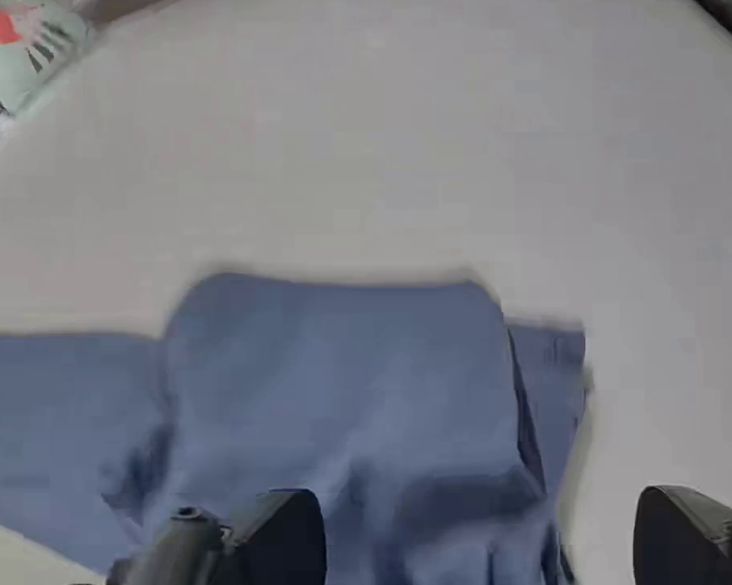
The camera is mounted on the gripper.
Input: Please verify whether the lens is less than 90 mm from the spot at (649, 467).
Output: no
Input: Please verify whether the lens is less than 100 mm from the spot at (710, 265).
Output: no
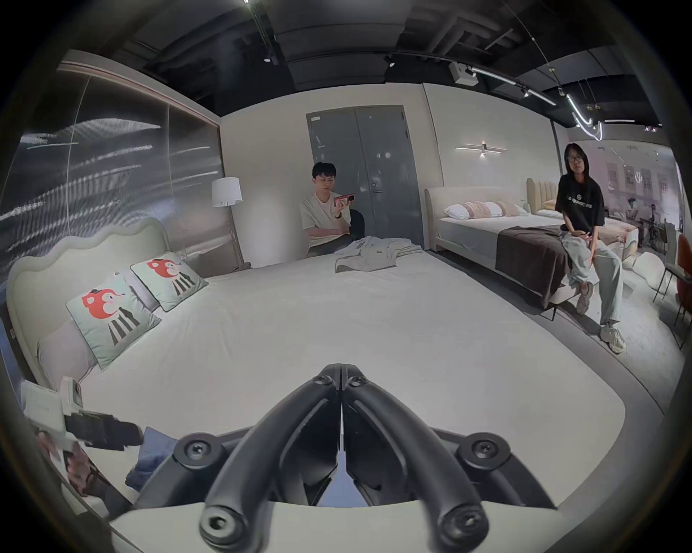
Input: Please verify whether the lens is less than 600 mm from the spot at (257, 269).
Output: no
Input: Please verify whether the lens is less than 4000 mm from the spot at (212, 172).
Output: yes
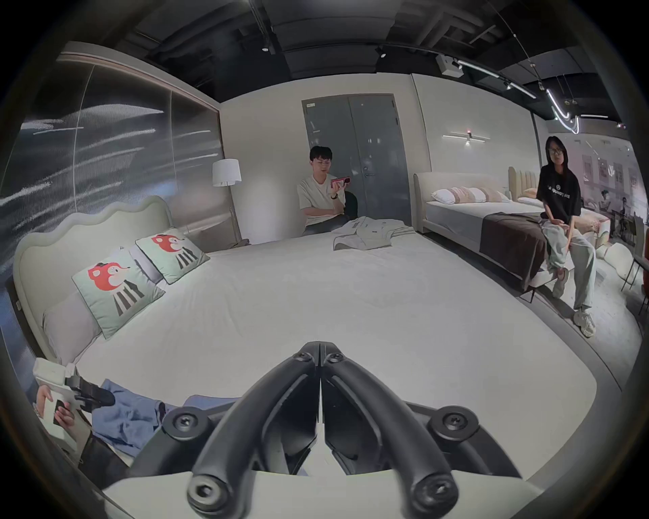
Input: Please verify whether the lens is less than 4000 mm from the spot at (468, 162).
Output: yes
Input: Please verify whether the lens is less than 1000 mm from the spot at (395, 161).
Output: no
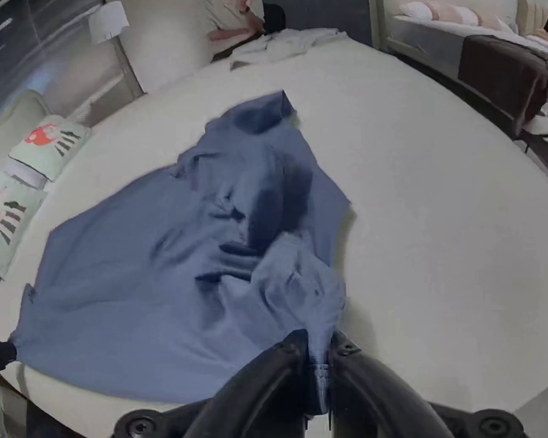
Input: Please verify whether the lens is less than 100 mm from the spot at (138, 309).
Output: no
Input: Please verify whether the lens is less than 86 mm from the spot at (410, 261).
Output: no
